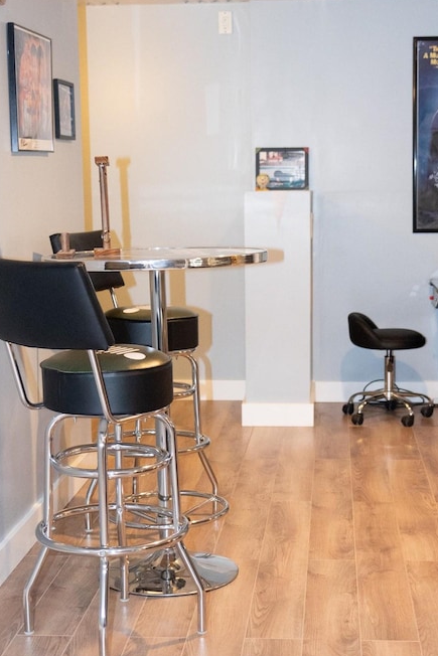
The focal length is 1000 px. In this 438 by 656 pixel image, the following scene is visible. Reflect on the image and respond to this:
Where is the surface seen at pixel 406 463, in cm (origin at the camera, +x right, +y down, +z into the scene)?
(90, 65, 481)

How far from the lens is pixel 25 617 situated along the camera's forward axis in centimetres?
304

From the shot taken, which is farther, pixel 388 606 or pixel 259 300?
pixel 259 300

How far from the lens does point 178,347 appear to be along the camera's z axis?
12.6 ft

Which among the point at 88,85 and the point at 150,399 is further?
the point at 88,85

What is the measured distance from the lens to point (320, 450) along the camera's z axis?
5.12 meters

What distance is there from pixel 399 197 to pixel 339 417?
54.7 inches

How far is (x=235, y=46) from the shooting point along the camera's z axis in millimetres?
6081

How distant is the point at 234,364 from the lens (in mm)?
6370

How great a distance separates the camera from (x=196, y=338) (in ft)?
12.9

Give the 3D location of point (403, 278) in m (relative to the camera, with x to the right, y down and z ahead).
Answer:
(1.13, -0.31, 6.12)

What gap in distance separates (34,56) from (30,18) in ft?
0.54

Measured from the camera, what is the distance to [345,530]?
3.87 m

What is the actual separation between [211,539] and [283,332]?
80.0 inches

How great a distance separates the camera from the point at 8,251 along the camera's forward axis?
140 inches

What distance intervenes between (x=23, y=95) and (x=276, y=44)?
2.68 m

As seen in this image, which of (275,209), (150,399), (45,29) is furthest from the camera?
(275,209)

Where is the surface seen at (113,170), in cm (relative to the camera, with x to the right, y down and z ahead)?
(-66, -98, 629)

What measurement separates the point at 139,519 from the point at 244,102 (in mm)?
3030

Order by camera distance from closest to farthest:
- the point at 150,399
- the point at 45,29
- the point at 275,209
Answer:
the point at 150,399 → the point at 45,29 → the point at 275,209

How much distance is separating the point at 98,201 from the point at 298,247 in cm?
148

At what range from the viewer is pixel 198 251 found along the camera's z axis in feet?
11.1
